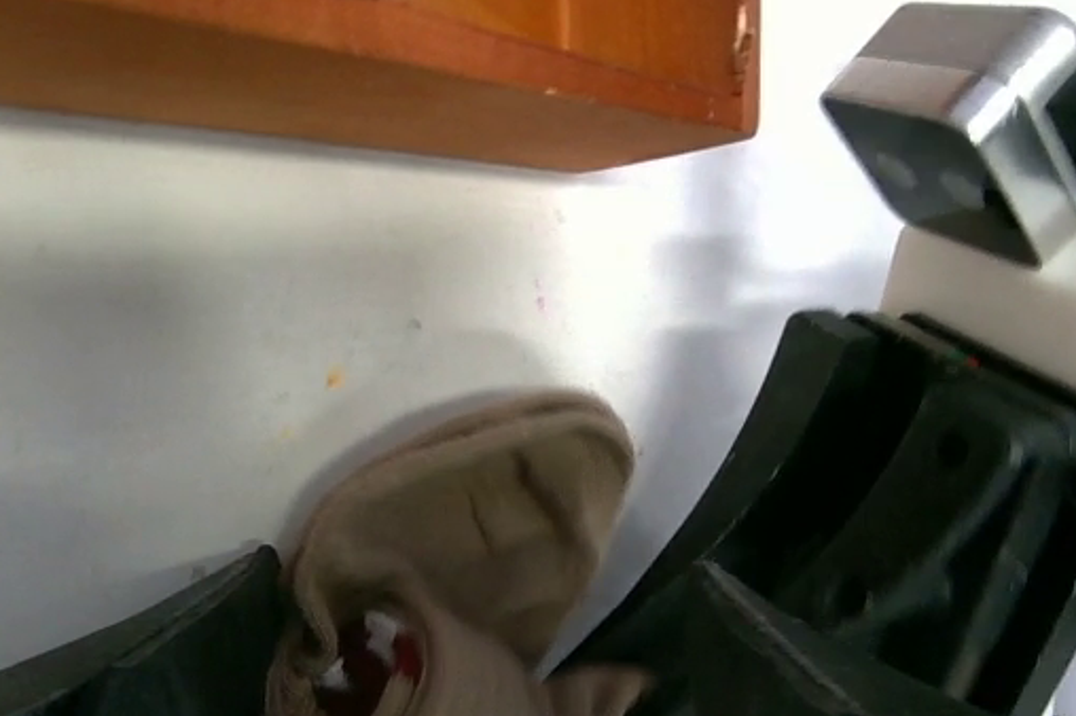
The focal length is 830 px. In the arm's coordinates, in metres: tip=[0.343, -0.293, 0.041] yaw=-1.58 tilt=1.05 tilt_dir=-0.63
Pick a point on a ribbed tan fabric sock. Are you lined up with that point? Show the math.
Ribbed tan fabric sock: pixel (469, 534)
Where the gripper would land if lowered vertically: (409, 559)
Offset right in the picture ≈ 0.014 m
Offset up in the picture ≈ 0.003 m
Picture right, in the arm's axes = (cos(yaw), sin(yaw)) = (cos(-1.58), sin(-1.58)) = (-0.009, -1.000)
Picture up, in the arm's axes = (-sin(yaw), cos(yaw)) = (1.000, -0.009)
Move = offset right · picture right + offset up · picture up = 0.014 · (-0.009, -1.000) + 0.003 · (1.000, -0.009) = (0.003, -0.014) m
New position = tip + move = (0.343, -0.293) + (0.003, -0.014) = (0.346, -0.307) m
Distance to move = √(0.003² + (-0.014)²) = 0.014 m
Lined up (within 0.02 m)? 0.014 < 0.02, so yes
